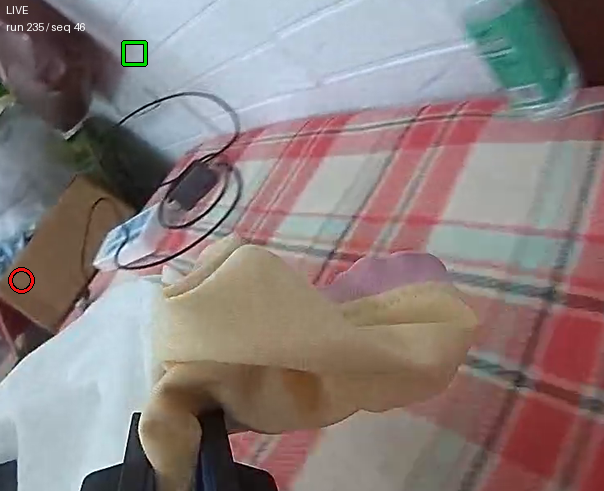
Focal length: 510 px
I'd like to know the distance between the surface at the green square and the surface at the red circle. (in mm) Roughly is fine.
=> 580mm.
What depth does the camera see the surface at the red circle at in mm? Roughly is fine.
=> 1004mm.
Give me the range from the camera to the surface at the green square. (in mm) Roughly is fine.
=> 772mm.
